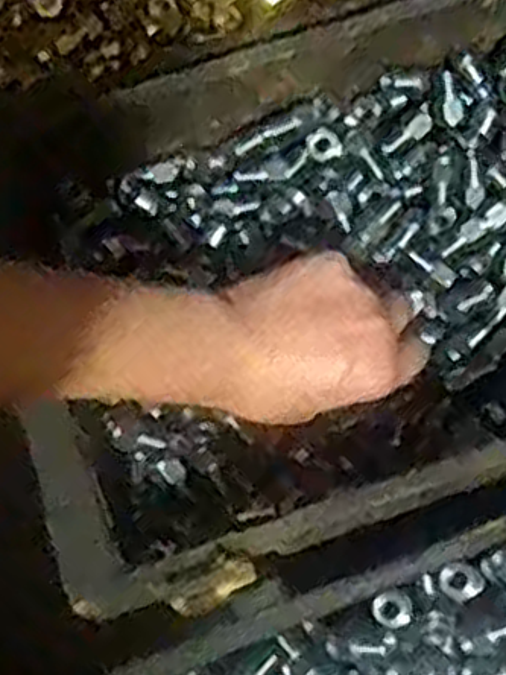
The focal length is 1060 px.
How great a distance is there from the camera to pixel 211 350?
0.447m

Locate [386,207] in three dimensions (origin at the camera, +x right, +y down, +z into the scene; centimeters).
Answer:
(7.2, -7.0, 57.2)

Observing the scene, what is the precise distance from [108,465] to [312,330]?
125mm

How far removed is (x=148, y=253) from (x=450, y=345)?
0.543ft

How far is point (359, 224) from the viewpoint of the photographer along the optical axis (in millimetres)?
572

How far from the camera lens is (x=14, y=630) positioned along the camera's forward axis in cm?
45.2

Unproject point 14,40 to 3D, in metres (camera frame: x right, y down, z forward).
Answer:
(-0.144, -0.180, 0.652)

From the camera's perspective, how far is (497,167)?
56.1cm

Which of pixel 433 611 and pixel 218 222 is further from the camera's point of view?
pixel 218 222

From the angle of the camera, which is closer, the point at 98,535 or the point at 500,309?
the point at 98,535

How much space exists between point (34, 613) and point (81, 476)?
0.061 meters

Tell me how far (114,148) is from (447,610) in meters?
0.283

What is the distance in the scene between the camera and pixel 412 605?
47.9cm

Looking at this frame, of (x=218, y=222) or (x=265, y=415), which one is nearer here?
(x=265, y=415)

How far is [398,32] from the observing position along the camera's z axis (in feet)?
1.794

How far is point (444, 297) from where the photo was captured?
0.566 metres

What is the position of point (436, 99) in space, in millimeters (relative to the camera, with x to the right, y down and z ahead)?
(98, -126, 562)

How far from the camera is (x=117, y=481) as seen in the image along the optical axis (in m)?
0.511

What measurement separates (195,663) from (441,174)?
0.920ft

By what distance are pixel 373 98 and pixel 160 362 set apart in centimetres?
21.2

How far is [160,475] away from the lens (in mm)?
517
